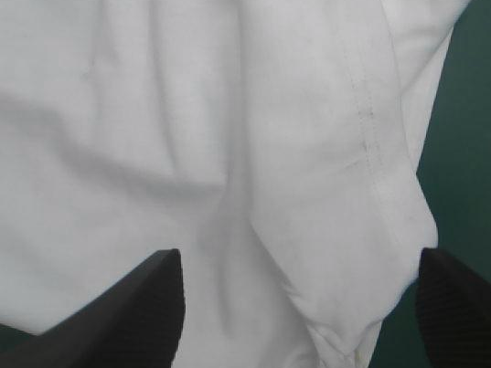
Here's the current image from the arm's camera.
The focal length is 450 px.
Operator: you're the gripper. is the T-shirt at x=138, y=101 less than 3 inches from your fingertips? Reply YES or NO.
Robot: NO
